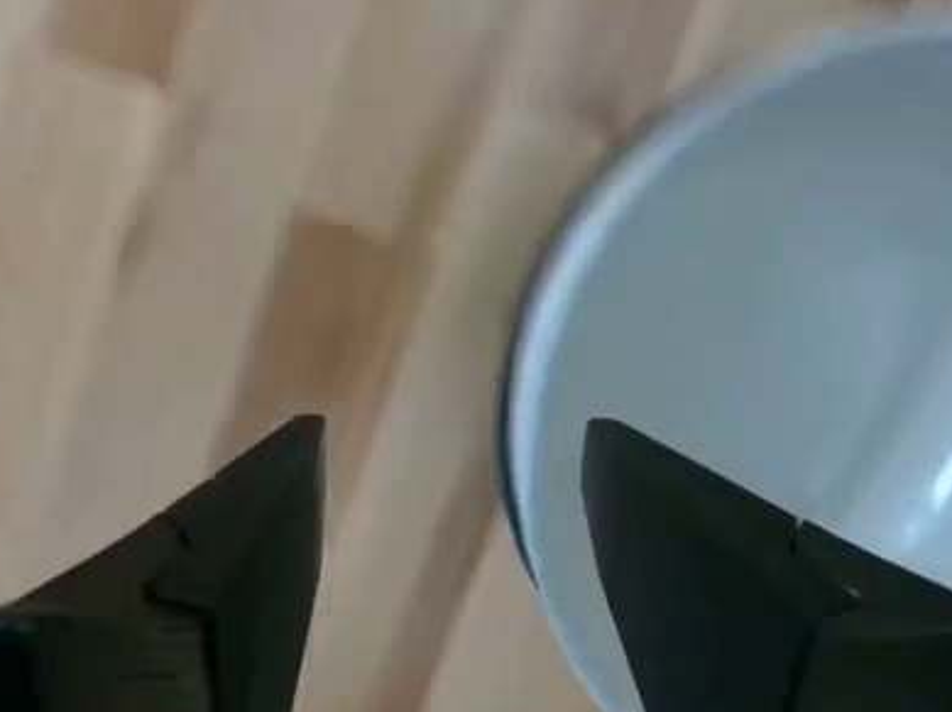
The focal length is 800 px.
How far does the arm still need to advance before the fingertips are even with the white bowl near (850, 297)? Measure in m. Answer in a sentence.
Along where the gripper points, the separation between its tips and the white bowl near (850, 297) is 0.10m.
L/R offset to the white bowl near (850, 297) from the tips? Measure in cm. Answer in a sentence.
Seen from the wrist camera, the white bowl near (850, 297) is offset from the fingertips by 11cm right.
